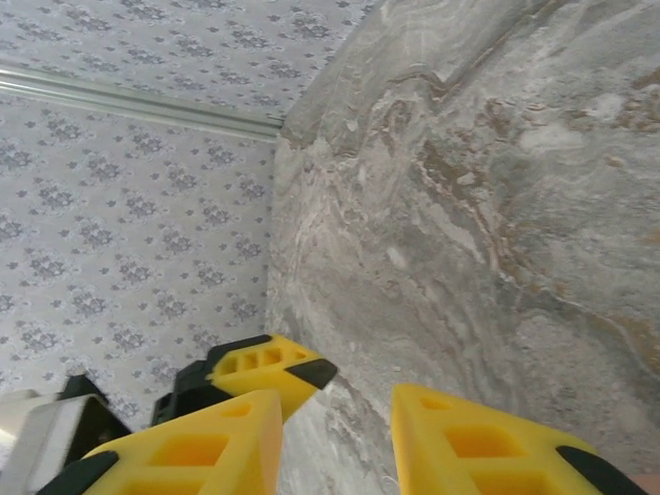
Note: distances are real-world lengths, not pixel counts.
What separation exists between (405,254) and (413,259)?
13 mm

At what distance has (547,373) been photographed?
0.203m

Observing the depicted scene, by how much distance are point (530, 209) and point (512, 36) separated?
0.108m

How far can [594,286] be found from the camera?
0.185m

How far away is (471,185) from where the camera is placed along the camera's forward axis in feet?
0.873

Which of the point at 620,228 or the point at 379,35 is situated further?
the point at 379,35

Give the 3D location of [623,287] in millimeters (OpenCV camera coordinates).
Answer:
(125, 17, 173)

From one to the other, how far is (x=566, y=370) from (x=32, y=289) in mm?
746

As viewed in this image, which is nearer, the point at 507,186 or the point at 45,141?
the point at 507,186

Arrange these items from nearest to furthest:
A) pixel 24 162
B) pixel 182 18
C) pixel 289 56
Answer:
pixel 182 18, pixel 289 56, pixel 24 162

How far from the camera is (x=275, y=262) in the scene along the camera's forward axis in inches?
27.46

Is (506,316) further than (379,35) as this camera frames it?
No

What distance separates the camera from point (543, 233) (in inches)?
8.35

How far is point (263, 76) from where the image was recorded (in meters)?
0.633

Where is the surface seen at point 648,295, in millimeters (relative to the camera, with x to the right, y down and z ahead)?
(129, 20, 163)

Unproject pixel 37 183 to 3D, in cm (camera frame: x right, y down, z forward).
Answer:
(-47.8, -10.5, 66.5)

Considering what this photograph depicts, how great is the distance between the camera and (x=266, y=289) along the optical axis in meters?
0.790

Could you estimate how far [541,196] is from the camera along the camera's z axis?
8.48 inches

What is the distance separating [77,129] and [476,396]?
743 mm

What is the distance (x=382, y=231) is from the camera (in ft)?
1.216

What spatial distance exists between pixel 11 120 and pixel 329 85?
53.0cm

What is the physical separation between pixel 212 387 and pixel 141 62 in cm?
57.3

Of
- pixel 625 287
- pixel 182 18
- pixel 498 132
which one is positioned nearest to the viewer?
pixel 625 287
